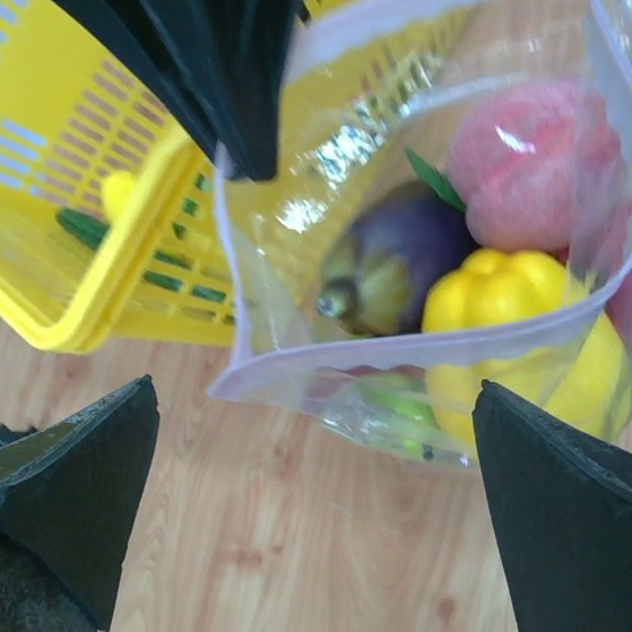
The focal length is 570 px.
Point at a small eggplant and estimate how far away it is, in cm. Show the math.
Position in the image: (406, 242)
Edges: (347, 229), (429, 288)
Size in pixels = sqrt((429 - 347)^2 + (288 - 229)^2) = 101 px
Physical size: about 4.1 cm
Depth = focal length * physical size / size in pixels = 570 * 4.1 / 101 = 23.1 cm
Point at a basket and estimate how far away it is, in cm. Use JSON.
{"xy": [9, 115], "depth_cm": 49.0}
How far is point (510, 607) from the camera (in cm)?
38.6
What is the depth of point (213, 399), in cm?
52.5
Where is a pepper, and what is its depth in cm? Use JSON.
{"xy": [502, 289], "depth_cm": 20.9}
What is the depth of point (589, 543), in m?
0.09
